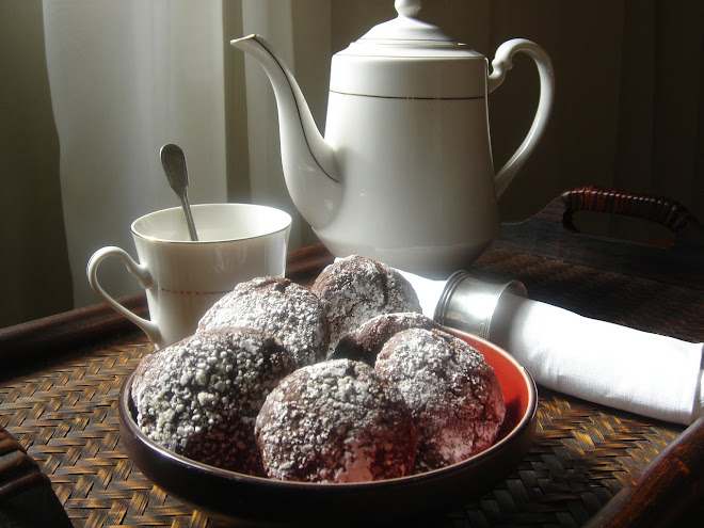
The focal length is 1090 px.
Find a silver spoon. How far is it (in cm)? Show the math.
Location: (178, 180)
Endpoints: (169, 143), (194, 239)
Span in the image = √((194 - 169)² + (239 - 143)²) = 99 px
Actual span ≈ 5.6 cm
Depth = focal length × actual span / span in the image = 1090 × 5.6 / 99 = 61.7 cm
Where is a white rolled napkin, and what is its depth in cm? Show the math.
Location: (593, 356)
Endpoints: (401, 271), (702, 397)
Span in the image = √((702 - 401)² + (397 - 271)²) = 326 px
Actual span ≈ 15.4 cm
Depth = focal length × actual span / span in the image = 1090 × 15.4 / 326 = 51.5 cm
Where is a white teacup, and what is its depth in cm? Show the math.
Location: (196, 261)
Endpoints: (107, 302), (290, 219)
Span in the image = √((290 - 107)² + (302 - 219)²) = 201 px
Actual span ≈ 10.3 cm
Depth = focal length × actual span / span in the image = 1090 × 10.3 / 201 = 55.9 cm
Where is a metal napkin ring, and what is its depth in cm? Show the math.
Location: (472, 302)
Endpoints: (434, 315), (525, 287)
Span in the image = √((525 - 434)² + (315 - 287)²) = 95 px
Actual span ≈ 4.8 cm
Depth = focal length × actual span / span in the image = 1090 × 4.8 / 95 = 55.1 cm
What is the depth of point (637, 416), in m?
0.508
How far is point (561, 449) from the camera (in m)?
0.475
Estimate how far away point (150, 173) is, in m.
0.783
